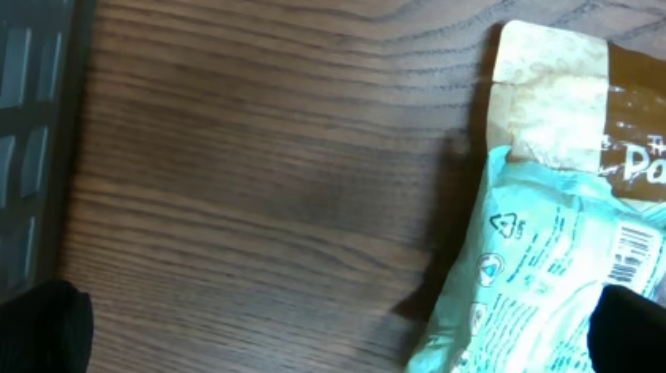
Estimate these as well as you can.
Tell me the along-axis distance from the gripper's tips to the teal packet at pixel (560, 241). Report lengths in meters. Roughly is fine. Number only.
0.07

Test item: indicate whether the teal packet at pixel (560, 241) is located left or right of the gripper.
right

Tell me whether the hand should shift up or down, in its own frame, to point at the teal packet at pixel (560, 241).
down

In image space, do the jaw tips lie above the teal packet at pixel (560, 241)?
no

